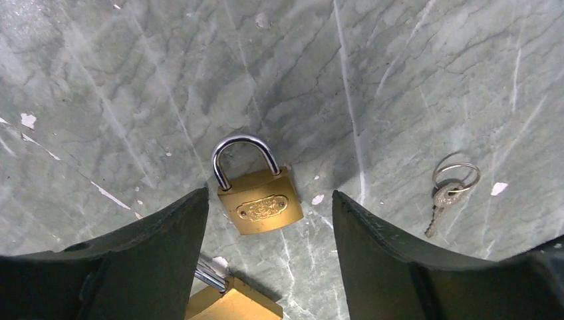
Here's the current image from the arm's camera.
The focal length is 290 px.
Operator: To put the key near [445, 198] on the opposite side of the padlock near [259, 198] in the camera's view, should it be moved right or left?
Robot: left
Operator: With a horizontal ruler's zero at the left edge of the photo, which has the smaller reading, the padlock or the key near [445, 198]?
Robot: the padlock
